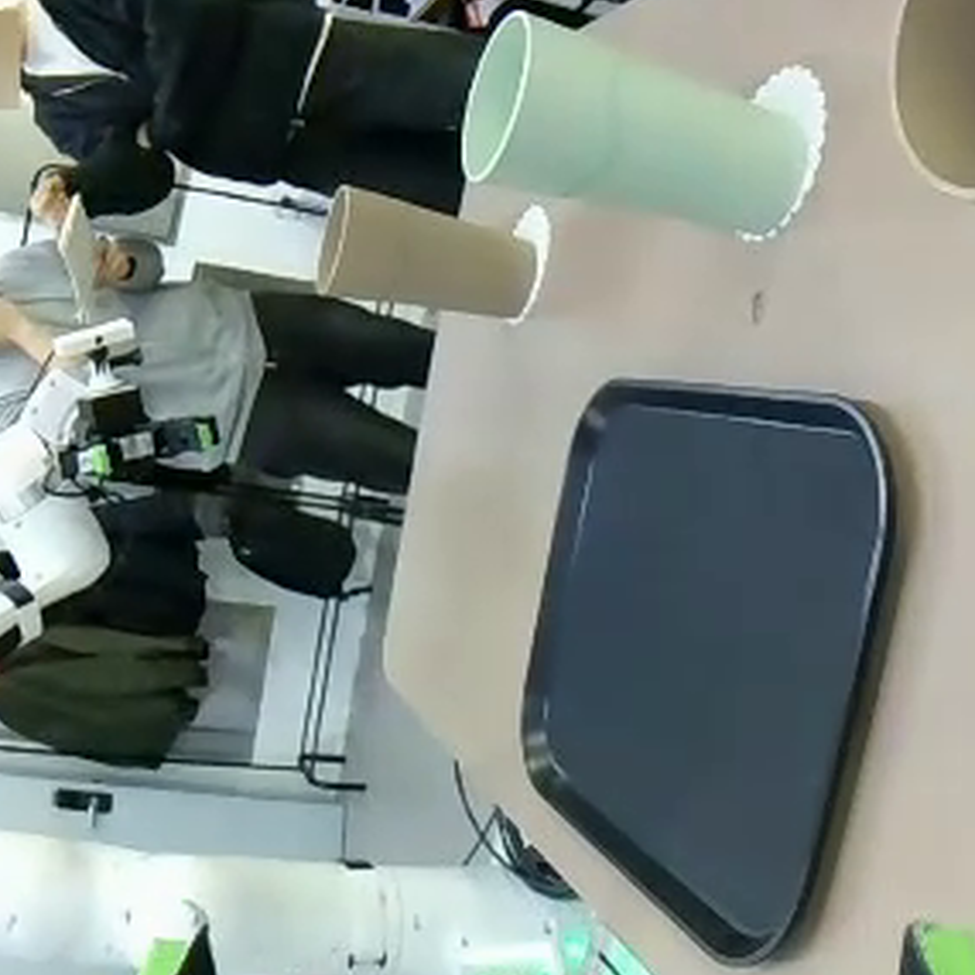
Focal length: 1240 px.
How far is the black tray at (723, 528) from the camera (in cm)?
63.6
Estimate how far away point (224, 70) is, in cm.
204.1
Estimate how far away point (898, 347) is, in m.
0.510
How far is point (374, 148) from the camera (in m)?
2.278
